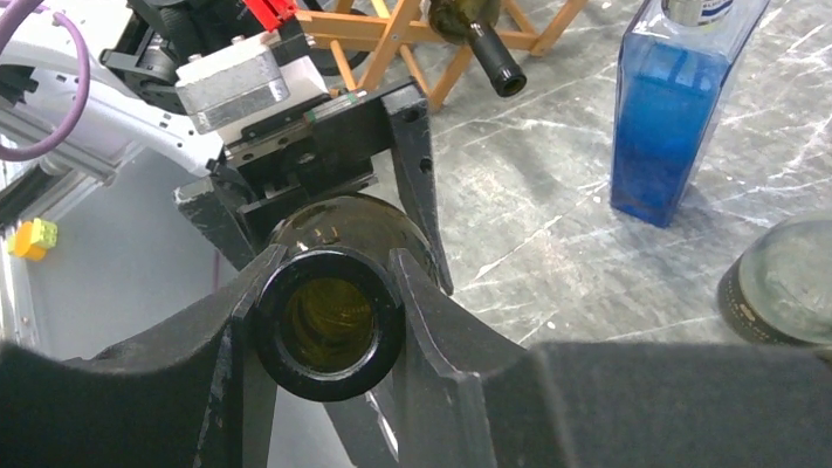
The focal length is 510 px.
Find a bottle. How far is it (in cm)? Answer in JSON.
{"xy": [689, 31], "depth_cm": 27.8}
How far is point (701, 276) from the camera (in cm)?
47.4
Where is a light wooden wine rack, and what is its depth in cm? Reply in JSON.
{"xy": [383, 33], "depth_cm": 52.9}
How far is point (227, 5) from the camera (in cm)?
26.8
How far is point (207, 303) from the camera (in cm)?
9.7
